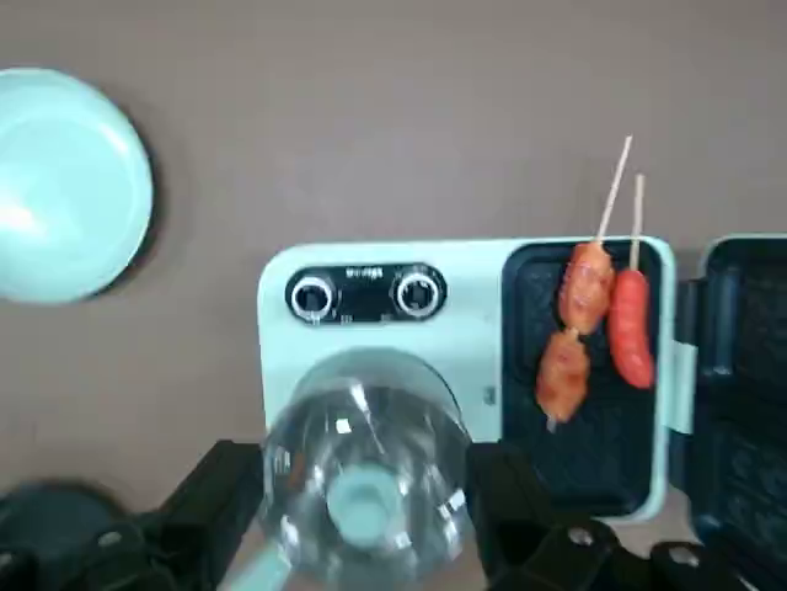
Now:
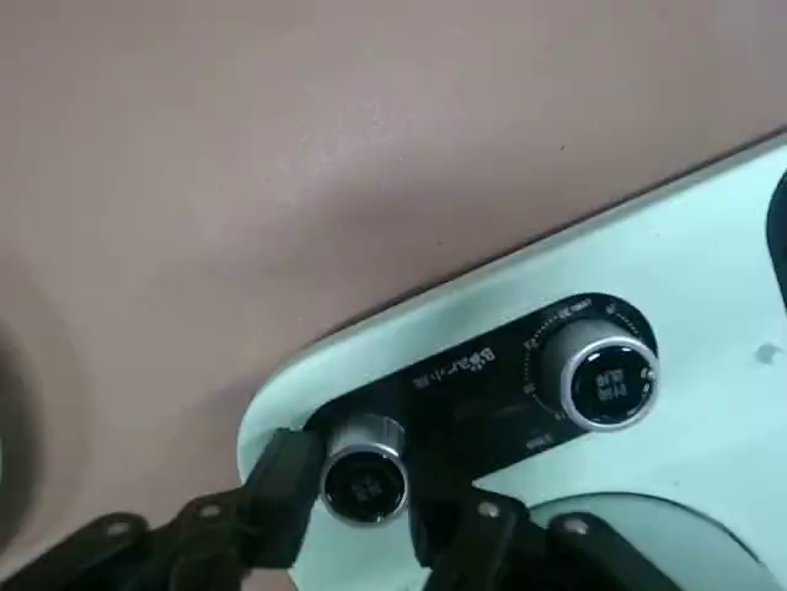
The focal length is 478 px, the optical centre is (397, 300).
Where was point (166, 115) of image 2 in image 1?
[286, 125]
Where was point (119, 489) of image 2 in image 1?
[181, 285]
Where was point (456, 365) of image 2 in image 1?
[366, 272]
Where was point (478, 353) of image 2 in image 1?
[376, 270]
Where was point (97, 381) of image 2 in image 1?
[197, 228]
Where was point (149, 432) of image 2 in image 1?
[209, 263]
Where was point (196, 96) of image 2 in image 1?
[302, 123]
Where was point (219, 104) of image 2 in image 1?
[311, 130]
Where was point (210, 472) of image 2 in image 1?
[230, 294]
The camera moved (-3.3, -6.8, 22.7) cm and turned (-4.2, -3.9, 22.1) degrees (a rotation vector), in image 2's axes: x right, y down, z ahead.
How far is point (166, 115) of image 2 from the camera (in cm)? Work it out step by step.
Match in image 1: (286, 125)
Lens distortion: small
Without the rotation = (286, 125) rotated by (4.2, 3.9, -22.1) degrees = (252, 138)
Shift in x = 252 - 166 = 86 px
Pixels from centre = 252 - 397 = -145 px
Depth = (focal length × move right - pixels from centre × move ahead) / shift = (478 × (-3.3) - (-145) × 22.7) / 86 = (-1577.4 - (-3291.5)) / 86 = 1714.1 / 86 = 19.9 cm
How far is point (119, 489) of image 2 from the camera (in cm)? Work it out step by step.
Match in image 1: (181, 285)
Lens distortion: small
Without the rotation = (181, 285) rotated by (4.2, 3.9, -22.1) degrees = (222, 326)
Shift in y = 326 - 489 = -163 px
Pixels from centre = 326 - 300 = 26 px
Depth = (focal length × move down - pixels from centre × move ahead) / shift = (478 × (-6.8) - 26 × 22.7) / (-163) = (-3250.4 - 590.2) / (-163) = -3840.6 / (-163) = 23.6 cm
